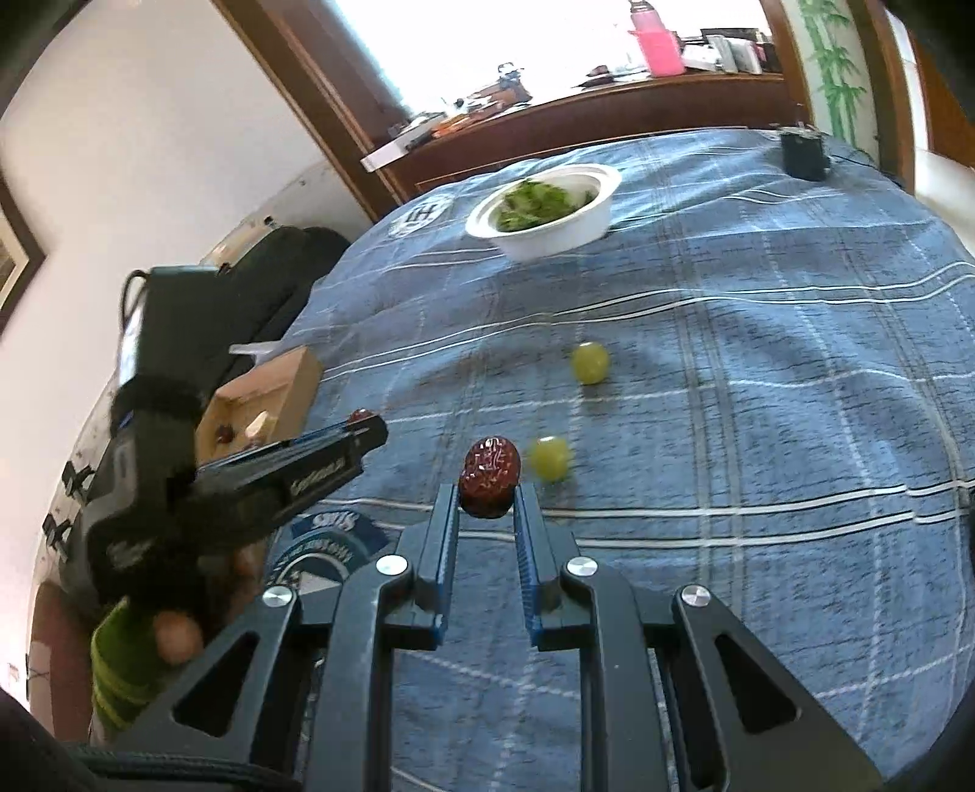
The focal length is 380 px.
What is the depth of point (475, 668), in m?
0.141
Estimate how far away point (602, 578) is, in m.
0.074
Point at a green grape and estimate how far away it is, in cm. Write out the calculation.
Position in the image: (549, 457)
Endpoints: (541, 438), (561, 478)
Size in pixels = √((561 − 541)² + (478 − 438)²) = 45 px
Actual size ≈ 2.3 cm
Depth = focal length × actual size ÷ size in pixels = 380 × 2.3 ÷ 45 = 19.4 cm
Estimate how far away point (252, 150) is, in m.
1.084
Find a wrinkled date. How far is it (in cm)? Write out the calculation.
Position in the image: (492, 463)
Endpoints: (478, 517), (500, 437)
Size in pixels = √((500 − 478)² + (517 − 437)²) = 83 px
Actual size ≈ 2.9 cm
Depth = focal length × actual size ÷ size in pixels = 380 × 2.9 ÷ 83 = 13.3 cm
